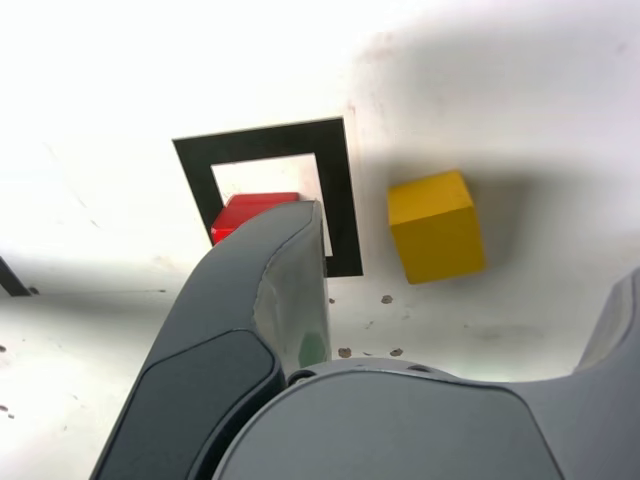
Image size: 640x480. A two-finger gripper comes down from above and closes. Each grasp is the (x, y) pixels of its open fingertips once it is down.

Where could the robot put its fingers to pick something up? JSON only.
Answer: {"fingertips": [[377, 230], [491, 201]]}

